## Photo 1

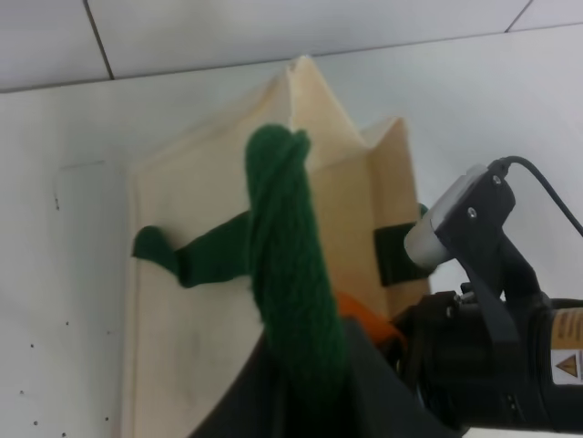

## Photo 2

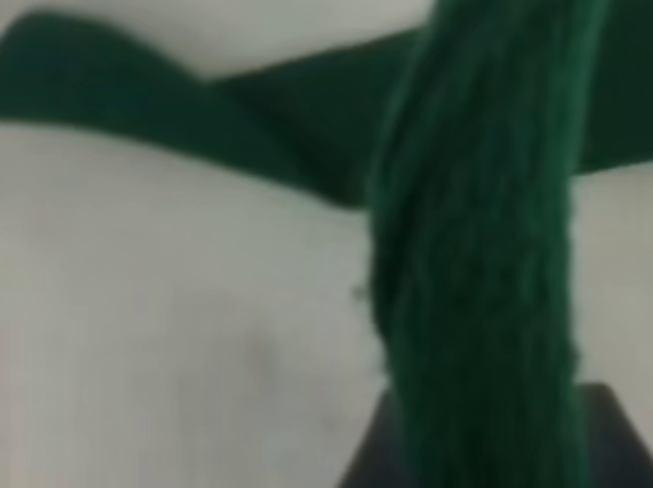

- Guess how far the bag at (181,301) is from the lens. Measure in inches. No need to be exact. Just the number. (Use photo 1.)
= 18
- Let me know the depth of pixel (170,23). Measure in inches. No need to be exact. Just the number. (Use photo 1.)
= 18
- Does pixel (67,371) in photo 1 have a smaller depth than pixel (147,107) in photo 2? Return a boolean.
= false
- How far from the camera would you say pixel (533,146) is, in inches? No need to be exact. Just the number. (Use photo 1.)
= 22
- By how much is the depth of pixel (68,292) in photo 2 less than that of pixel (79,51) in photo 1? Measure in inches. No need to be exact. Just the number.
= 3
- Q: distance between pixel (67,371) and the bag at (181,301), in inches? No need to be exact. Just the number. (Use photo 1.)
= 4
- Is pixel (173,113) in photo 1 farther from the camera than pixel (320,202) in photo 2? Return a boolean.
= true
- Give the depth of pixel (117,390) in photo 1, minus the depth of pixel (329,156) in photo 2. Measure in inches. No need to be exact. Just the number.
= 4
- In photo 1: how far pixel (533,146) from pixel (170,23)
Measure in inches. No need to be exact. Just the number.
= 14
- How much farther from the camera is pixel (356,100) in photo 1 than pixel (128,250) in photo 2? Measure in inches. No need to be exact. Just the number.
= 6
